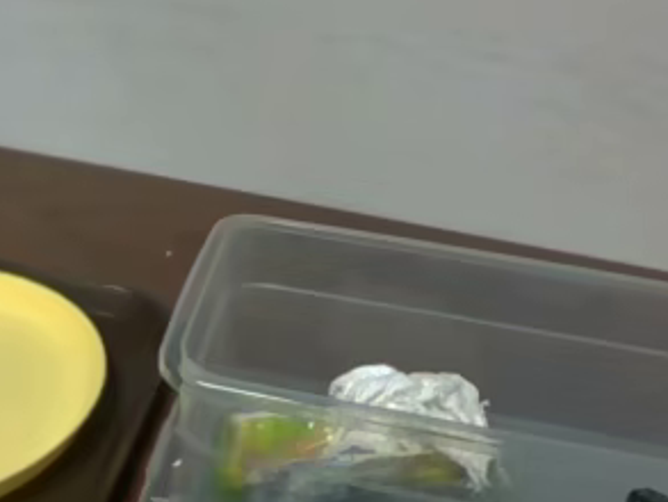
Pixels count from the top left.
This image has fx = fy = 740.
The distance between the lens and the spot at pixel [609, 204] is 61 cm.
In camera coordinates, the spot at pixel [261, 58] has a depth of 58 cm.
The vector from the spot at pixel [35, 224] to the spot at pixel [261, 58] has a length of 22 cm.
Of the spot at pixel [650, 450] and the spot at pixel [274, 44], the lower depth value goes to the spot at pixel [650, 450].
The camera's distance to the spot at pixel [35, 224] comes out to 51 cm.
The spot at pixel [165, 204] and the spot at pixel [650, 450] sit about 37 cm from each other.
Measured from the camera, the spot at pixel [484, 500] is 25 cm away.
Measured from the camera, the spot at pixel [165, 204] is 57 cm away.
